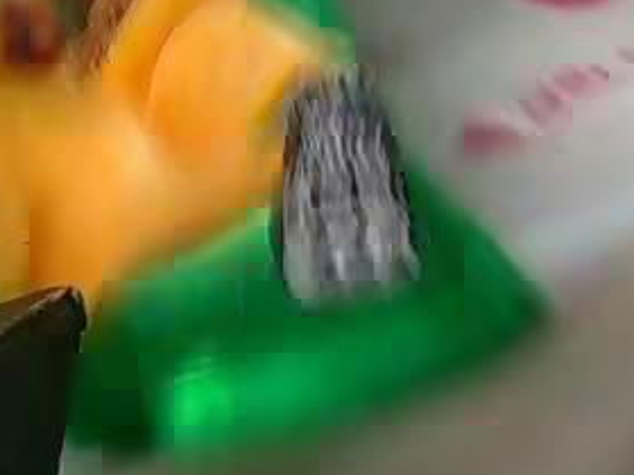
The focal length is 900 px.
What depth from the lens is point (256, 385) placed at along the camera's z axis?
0.10m

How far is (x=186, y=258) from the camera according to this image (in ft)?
0.34

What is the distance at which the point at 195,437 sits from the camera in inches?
4.09

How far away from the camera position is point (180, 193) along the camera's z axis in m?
0.10

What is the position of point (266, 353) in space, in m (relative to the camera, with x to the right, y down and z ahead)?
(-0.006, 0.013, 0.100)

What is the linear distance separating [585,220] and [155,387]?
6.5 cm

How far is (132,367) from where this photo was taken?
0.346ft

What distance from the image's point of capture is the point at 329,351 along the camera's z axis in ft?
0.33

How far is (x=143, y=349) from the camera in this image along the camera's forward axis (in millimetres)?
104

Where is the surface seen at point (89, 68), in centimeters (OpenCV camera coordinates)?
(-3.0, -2.2, 11.9)

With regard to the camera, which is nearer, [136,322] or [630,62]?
[136,322]

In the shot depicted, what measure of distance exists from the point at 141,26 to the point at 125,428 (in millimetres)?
51

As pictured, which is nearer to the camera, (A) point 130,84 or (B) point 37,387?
(B) point 37,387

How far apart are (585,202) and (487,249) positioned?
0.03 metres

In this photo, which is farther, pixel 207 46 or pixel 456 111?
pixel 456 111

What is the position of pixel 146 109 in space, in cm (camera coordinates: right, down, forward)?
(-2.1, -1.6, 11.2)

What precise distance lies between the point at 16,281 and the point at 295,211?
1.53 inches

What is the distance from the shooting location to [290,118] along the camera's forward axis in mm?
100

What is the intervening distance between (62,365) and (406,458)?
45 millimetres

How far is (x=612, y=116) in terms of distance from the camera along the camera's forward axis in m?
0.14
